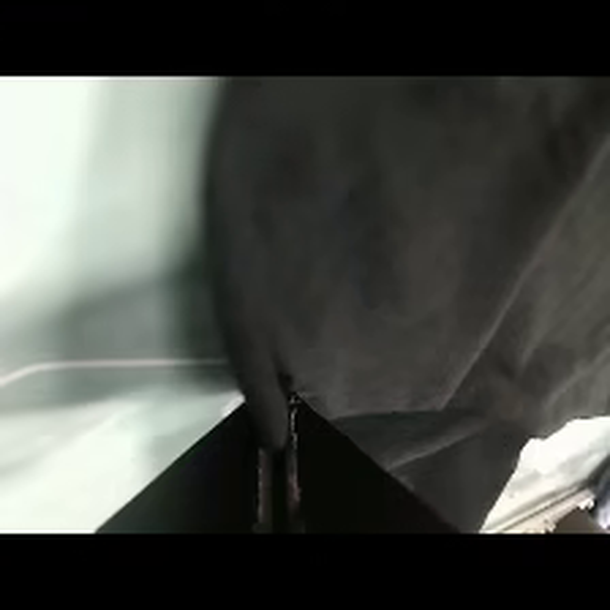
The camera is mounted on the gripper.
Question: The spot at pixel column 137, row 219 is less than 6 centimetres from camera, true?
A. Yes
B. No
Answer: B

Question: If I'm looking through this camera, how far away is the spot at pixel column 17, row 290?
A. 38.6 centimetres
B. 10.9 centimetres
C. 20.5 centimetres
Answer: B

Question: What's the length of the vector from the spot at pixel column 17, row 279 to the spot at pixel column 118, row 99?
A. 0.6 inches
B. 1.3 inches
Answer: B

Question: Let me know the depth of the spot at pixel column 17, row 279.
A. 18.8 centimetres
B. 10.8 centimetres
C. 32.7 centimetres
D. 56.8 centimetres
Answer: B

